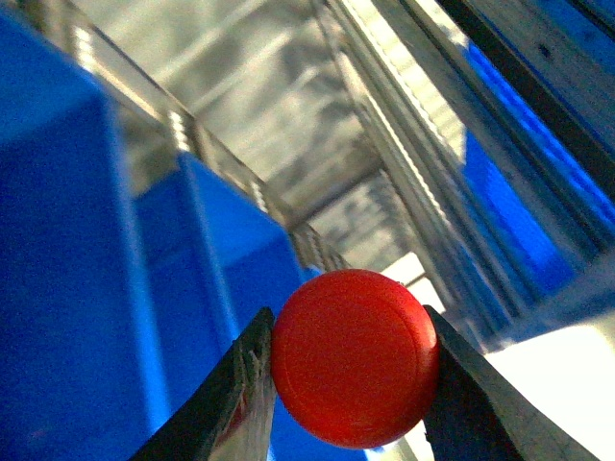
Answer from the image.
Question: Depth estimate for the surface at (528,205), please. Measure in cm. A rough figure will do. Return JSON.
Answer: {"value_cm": 42}

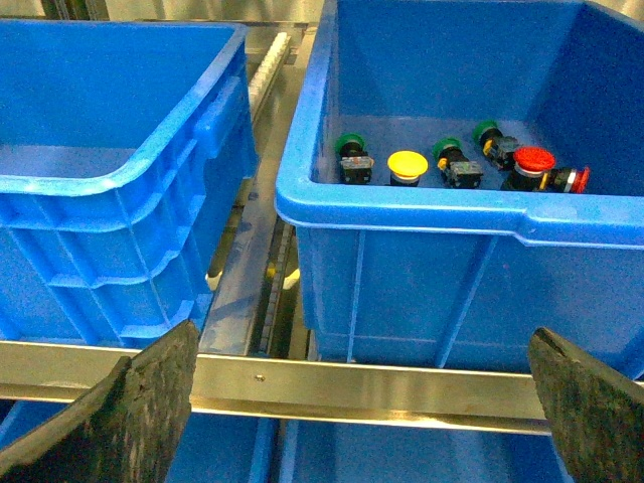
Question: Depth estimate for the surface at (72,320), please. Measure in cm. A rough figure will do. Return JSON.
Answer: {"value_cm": 28}

